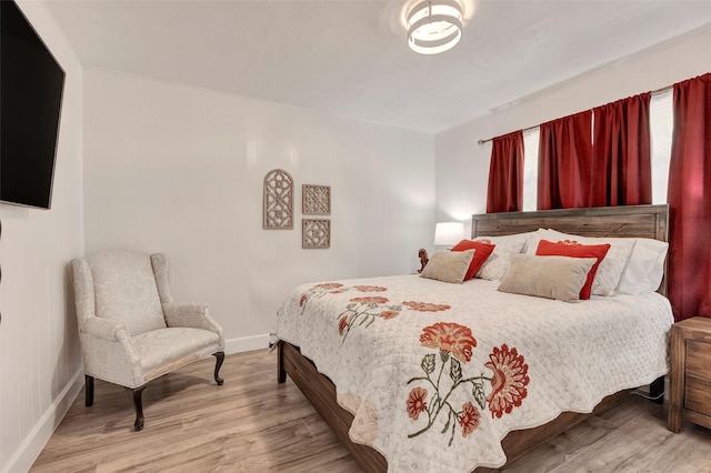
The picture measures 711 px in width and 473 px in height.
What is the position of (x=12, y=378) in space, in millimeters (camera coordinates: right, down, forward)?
(-1590, 657, 1498)

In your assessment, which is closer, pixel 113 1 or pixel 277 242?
pixel 113 1

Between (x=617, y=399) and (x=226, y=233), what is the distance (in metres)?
3.35

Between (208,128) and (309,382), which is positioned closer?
(309,382)

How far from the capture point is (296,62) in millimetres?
2629

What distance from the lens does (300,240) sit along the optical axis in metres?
3.59

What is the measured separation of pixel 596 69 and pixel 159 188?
155 inches

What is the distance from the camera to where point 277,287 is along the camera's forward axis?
3463 millimetres

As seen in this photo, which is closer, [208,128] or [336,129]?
[208,128]

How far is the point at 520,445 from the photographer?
1488mm

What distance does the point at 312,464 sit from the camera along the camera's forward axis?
64.8 inches

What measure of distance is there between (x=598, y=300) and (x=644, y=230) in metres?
0.83

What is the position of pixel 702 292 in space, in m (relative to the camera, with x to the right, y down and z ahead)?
(2.32, 0.38, 2.16)

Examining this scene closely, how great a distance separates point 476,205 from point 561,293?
2.08m

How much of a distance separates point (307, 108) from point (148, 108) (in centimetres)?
152

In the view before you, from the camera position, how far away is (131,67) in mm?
2701

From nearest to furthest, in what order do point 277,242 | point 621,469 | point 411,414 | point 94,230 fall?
point 411,414
point 621,469
point 94,230
point 277,242

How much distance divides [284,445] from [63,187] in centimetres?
226

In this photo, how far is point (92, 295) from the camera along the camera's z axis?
2.21 meters

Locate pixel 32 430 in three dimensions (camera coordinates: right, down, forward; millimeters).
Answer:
(-1671, 1004, 1672)

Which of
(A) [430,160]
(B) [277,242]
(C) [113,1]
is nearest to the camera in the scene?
(C) [113,1]

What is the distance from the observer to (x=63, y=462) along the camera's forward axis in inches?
65.3

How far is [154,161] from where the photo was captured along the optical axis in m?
2.92
